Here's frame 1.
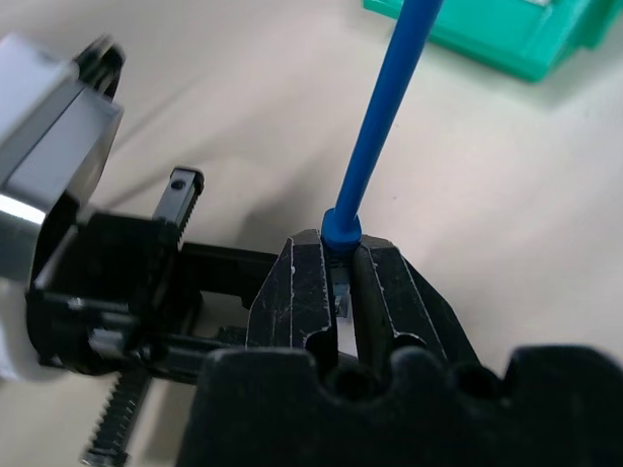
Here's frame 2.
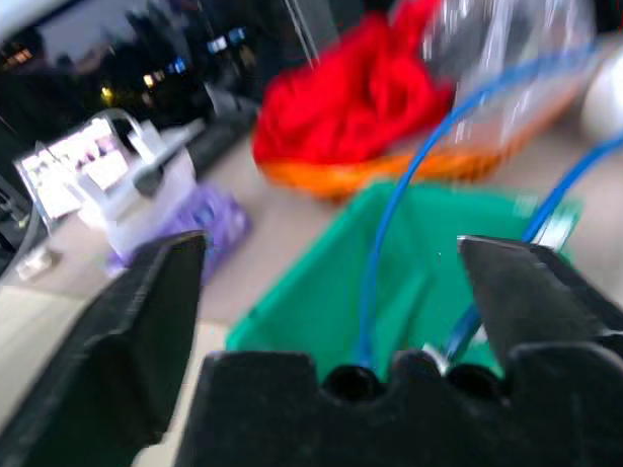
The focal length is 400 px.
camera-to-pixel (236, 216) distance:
39 cm.
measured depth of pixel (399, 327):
22 cm.
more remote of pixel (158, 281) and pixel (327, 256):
Pixel (327, 256).
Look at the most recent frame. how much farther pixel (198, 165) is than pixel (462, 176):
23 cm.
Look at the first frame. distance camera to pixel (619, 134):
19 cm.
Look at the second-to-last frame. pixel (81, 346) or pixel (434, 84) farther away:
Pixel (434, 84).
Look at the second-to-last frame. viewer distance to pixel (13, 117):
8 cm.
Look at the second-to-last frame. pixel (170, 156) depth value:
23 cm.
